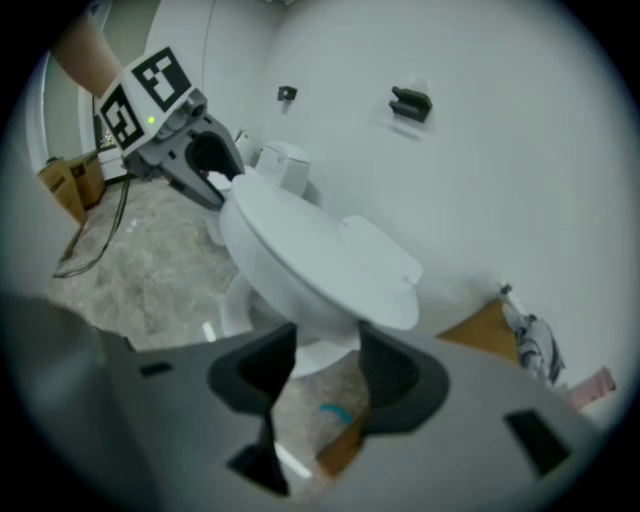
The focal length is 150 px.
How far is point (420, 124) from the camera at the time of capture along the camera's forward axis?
1.579 feet

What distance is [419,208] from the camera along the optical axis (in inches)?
24.14

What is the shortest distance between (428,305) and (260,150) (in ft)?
7.349

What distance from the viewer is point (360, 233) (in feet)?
2.007

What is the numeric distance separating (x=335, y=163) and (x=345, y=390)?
4.177ft

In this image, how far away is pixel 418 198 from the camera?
0.605 m

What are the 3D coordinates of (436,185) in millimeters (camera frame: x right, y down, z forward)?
(488, -284, 530)

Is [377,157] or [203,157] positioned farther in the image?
[377,157]

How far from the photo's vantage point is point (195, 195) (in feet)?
0.439

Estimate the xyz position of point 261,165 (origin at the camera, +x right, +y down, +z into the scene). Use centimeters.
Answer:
(-43.3, -60.0, 92.7)

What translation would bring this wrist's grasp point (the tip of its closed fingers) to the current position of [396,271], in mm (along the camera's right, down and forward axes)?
(268, 20, 398)

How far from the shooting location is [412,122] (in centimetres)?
50.2

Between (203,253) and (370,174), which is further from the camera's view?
(203,253)

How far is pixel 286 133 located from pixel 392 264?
143.2 cm

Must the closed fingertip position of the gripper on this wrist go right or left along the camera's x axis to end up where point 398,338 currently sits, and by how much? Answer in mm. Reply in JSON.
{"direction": "right", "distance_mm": 47}

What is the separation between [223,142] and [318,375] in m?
0.856

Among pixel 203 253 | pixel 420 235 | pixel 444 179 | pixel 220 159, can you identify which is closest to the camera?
pixel 220 159

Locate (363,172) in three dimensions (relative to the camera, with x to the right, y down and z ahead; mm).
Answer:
(223, -439, 769)

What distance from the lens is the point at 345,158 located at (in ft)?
2.698

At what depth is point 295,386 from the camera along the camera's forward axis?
1.734ft

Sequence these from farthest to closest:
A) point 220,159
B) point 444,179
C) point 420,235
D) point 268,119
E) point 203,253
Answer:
point 268,119 > point 203,253 > point 420,235 > point 444,179 > point 220,159

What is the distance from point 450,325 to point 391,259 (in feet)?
1.765

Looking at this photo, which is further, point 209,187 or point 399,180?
point 399,180

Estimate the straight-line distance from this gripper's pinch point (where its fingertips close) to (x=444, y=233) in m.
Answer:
0.717

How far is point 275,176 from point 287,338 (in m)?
0.943

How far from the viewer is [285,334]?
0.079 m

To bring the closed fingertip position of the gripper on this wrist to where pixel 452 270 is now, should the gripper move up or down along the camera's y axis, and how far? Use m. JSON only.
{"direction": "down", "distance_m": 0.036}
